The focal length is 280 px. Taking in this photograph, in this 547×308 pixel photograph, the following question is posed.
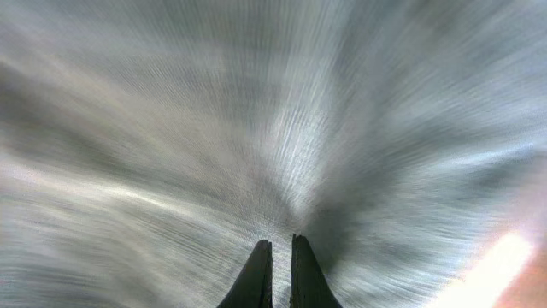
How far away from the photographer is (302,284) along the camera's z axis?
2.58 inches

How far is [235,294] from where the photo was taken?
0.061 meters

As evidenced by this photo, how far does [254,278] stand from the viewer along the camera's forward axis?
67 millimetres

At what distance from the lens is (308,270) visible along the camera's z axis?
7.1 centimetres
